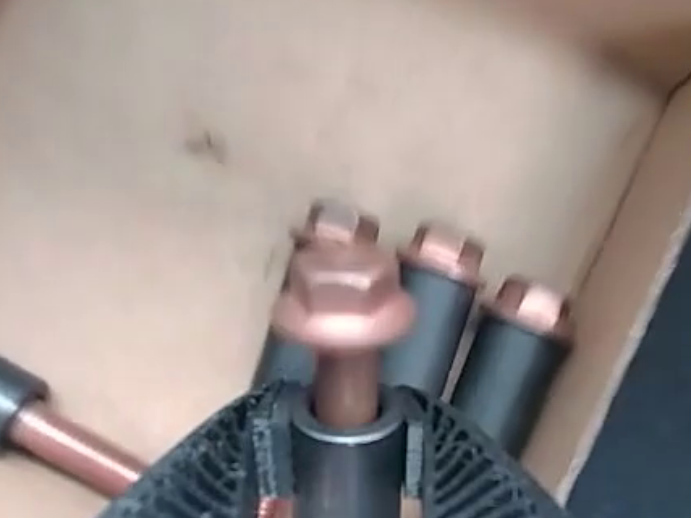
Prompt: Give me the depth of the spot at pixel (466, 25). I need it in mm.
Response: 183

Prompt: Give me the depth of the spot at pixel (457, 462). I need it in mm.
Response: 106

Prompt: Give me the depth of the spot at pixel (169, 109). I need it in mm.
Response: 182

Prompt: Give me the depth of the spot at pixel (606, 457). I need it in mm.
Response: 174

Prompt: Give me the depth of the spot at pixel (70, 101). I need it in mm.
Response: 183

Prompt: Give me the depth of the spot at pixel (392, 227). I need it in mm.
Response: 178

